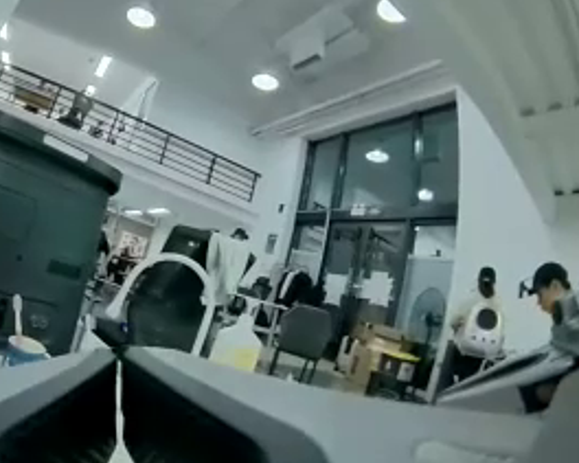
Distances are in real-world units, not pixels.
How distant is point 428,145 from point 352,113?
1558 millimetres

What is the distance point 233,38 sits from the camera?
5.495 m

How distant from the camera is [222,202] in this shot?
7146 mm

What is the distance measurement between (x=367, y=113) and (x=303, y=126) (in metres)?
1.485

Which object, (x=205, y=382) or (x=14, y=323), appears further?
(x=14, y=323)

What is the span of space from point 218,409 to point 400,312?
597.8 cm

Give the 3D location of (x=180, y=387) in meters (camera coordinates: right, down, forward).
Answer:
(-0.023, 0.038, 0.076)

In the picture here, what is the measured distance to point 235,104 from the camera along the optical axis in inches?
281.42

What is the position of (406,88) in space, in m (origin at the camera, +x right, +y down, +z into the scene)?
(2.156, -2.331, 5.860)

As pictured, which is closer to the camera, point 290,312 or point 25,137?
point 25,137

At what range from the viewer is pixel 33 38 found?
3906 mm

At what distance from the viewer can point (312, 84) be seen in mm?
6605

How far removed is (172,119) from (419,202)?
478.9 centimetres

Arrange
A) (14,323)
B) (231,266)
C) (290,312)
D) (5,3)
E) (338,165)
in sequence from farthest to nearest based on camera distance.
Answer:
(338,165) → (290,312) → (231,266) → (14,323) → (5,3)

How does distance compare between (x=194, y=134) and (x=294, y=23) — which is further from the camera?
(x=194, y=134)

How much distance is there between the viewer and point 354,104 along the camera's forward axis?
6.591m

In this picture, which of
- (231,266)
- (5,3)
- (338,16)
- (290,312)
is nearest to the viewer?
(5,3)

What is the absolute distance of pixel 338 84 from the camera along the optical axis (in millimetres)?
6437

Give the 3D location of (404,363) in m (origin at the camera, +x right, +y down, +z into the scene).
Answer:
(1.515, 1.623, 4.466)

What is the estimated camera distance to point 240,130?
7.477m

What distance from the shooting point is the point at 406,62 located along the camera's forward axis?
18.707ft

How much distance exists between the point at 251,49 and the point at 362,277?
452.9cm

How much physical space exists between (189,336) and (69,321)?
73.1 centimetres
